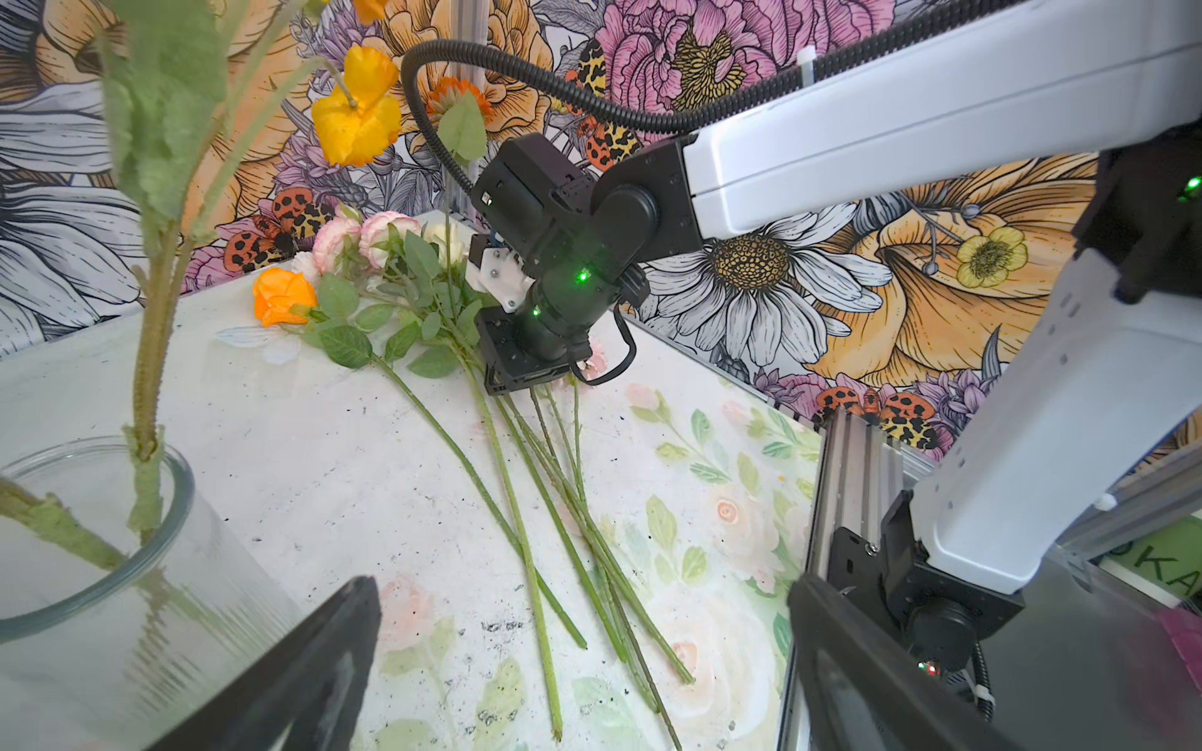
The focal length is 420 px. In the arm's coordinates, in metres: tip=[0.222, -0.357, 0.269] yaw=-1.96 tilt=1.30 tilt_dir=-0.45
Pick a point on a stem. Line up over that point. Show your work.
Stem: at (377, 361)
Going straight down, the gripper lands: below the picture
Gap right in the picture ≈ -0.175 m
Gap up in the picture ≈ 0.306 m
Picture right, in the arm's axes = (cos(yaw), sin(yaw)) = (cos(-1.96), sin(-1.96)) = (-0.379, -0.925)
Picture up, in the arm's axes = (-sin(yaw), cos(yaw)) = (0.925, -0.379)
Move = gap right * picture right + gap up * picture up = -0.175 * (-0.379, -0.925) + 0.306 * (0.925, -0.379) = (0.349, 0.046) m
Goal = tip + move = (0.222, -0.357) + (0.349, 0.046) = (0.571, -0.311) m
Length of the move = sqrt(0.349^2 + 0.046^2) = 0.352 m
Already lined up (within 0.02 m)? 0.352 >= 0.02, so no
